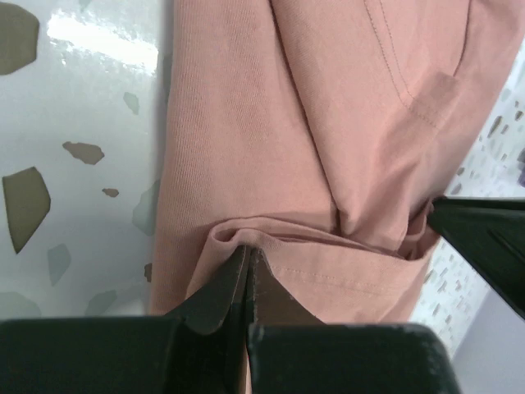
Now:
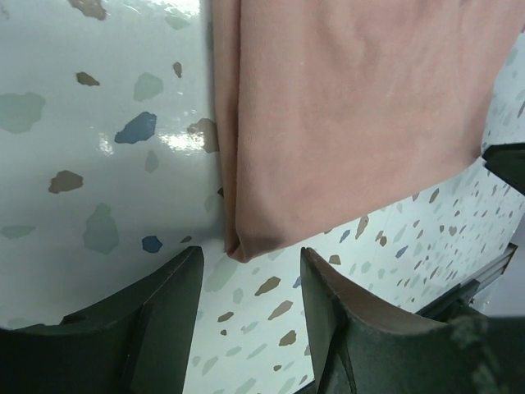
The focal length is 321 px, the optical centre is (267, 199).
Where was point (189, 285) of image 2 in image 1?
on the gripper
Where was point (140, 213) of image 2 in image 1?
out of view
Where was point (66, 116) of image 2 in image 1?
out of view
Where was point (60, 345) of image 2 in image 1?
on the gripper
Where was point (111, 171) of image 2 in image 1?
out of view
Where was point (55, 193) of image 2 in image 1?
out of view
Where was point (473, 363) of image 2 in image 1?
on the gripper
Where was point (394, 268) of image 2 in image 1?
out of view
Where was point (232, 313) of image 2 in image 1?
out of view
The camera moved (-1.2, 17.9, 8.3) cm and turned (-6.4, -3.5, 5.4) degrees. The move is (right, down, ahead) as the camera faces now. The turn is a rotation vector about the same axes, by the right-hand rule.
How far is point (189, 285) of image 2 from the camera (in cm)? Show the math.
Match in image 1: it moves with the camera, so can't triangulate
Depth by eye ≈ 12.1 cm
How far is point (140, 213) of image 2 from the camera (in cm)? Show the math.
Match in image 1: out of view, so can't triangulate
Depth by eye ≈ 12.6 cm
